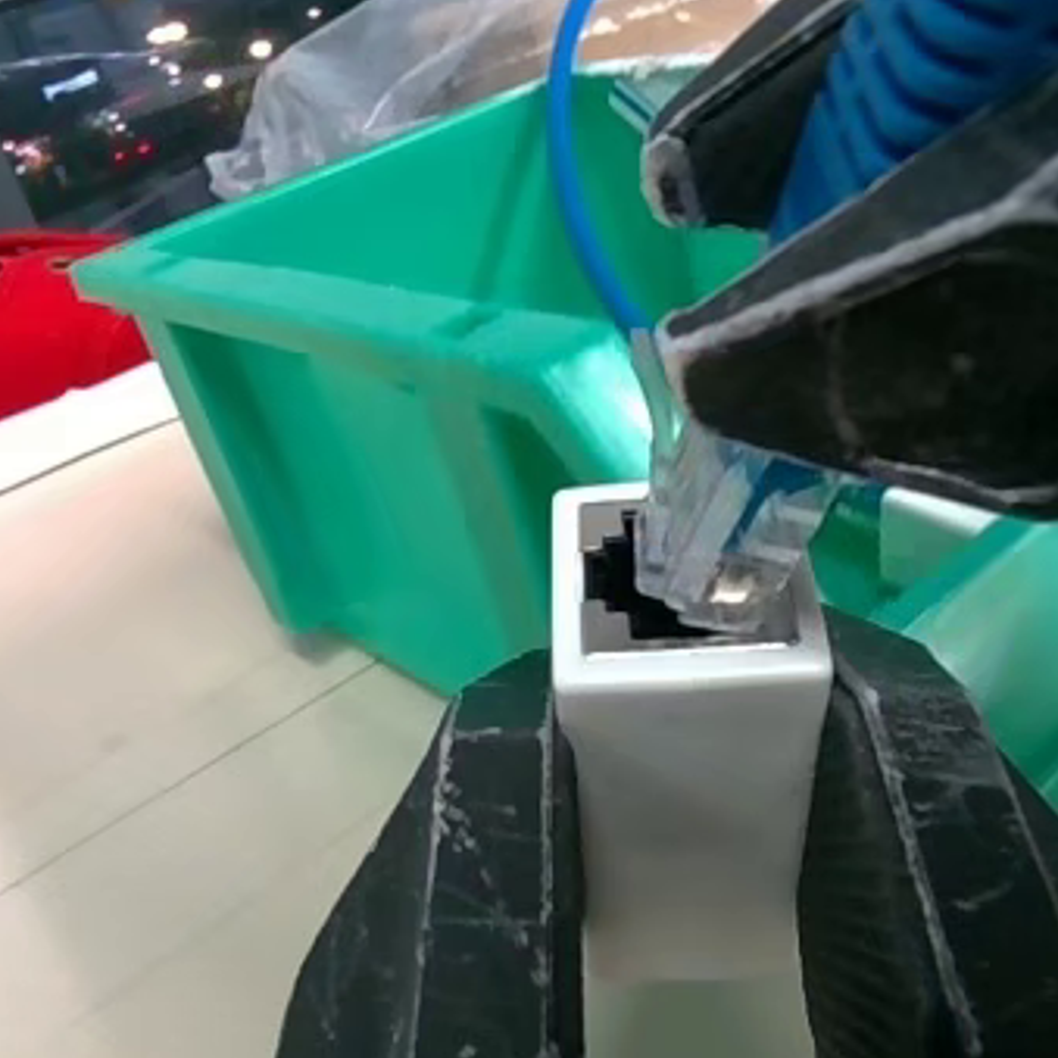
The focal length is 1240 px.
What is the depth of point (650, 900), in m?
0.086
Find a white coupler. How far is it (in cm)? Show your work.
Position in the image: (691, 791)
Endpoints: (566, 733), (819, 733)
Span in the image = 819 − 566 = 253 px
Real span ≈ 1.6 cm
Distance = focal length × real span ÷ span in the image = 1240 × 1.6 ÷ 253 = 7.8 cm
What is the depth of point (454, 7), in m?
0.458
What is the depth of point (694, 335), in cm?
6.2
